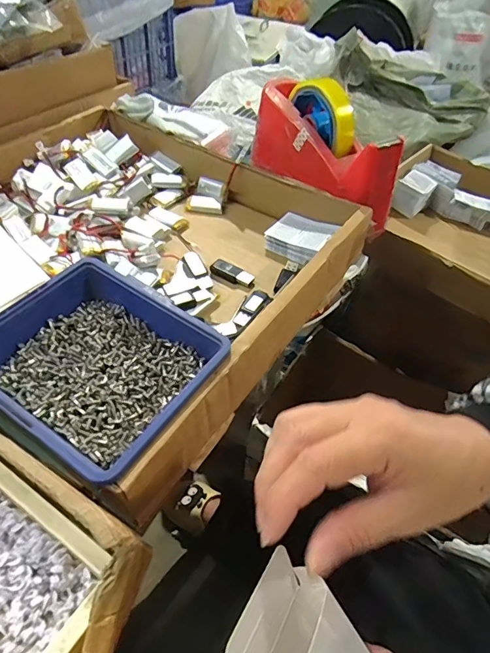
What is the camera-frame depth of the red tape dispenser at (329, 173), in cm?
46.3
